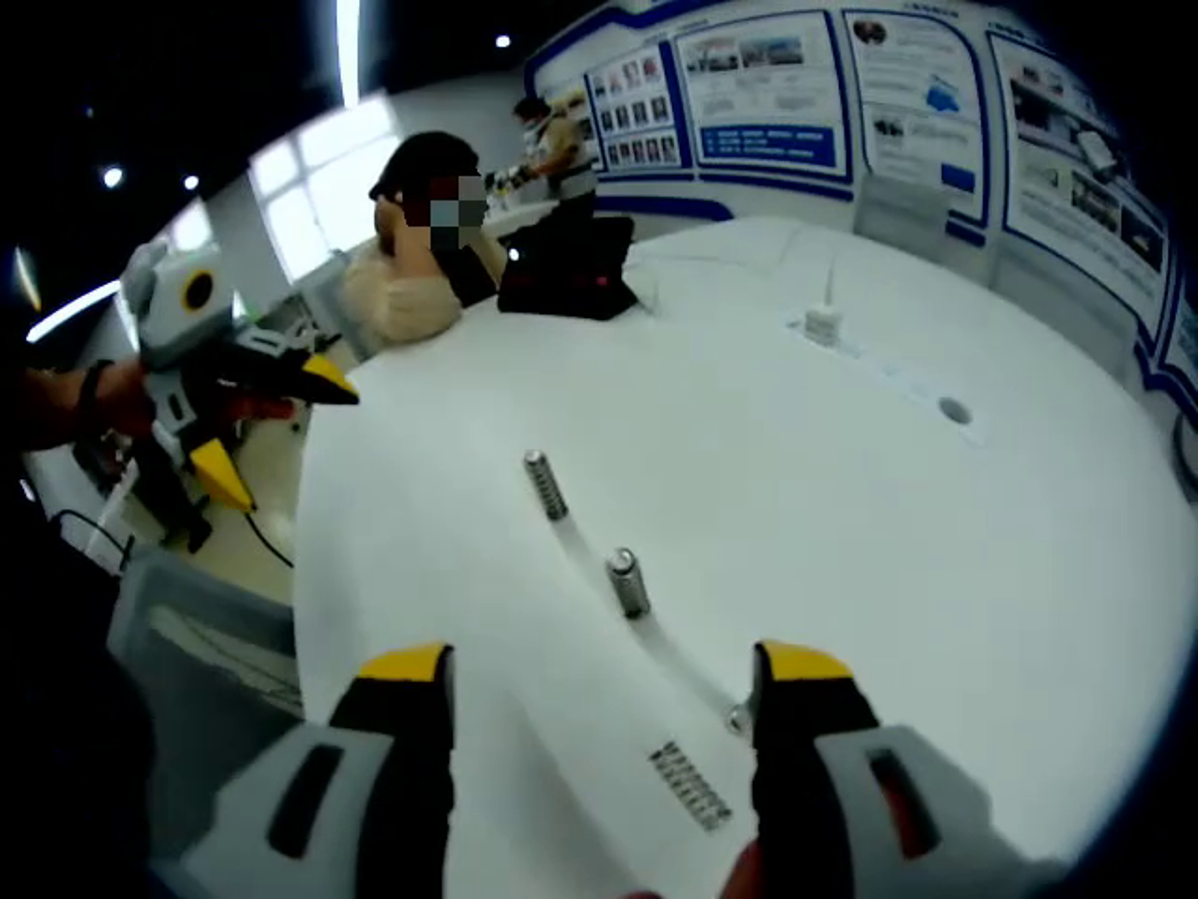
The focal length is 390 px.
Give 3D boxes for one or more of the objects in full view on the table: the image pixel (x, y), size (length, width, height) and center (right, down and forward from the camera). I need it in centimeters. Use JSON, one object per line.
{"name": "silver metal cylinder", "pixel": [624, 570], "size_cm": [1.5, 1.1, 5.7], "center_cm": [1.6, 7.1, 18.8]}
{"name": "silver metal cylinder", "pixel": [536, 463], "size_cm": [1.5, 0.9, 5.6], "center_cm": [-3.2, 2.6, 25.2]}

